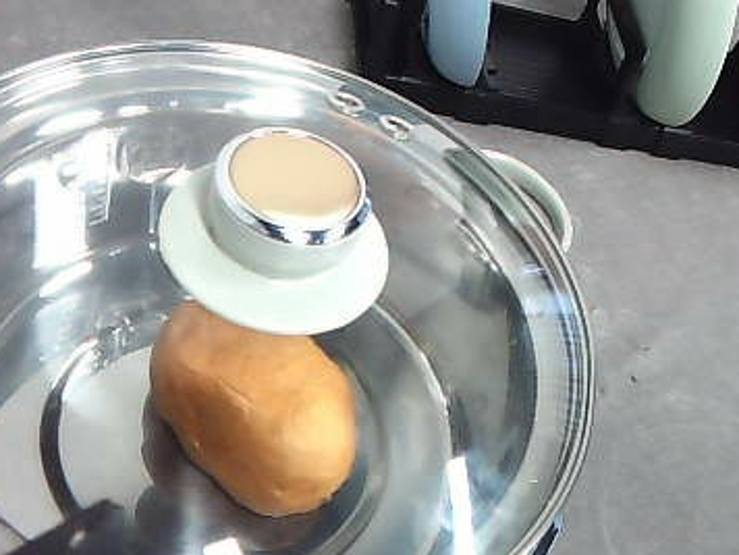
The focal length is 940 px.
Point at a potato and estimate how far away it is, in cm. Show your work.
Pixel: (256, 406)
Edge pixels: (166, 323), (342, 481)
Apparent span = sqrt((342 - 166)^2 + (481 - 323)^2) = 237 px
Real span: about 8.8 cm
Distance = focal length * real span / apparent span = 940 * 8.8 / 237 = 34.9 cm
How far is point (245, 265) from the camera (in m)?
0.277
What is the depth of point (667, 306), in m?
0.592
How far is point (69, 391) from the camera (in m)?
0.377
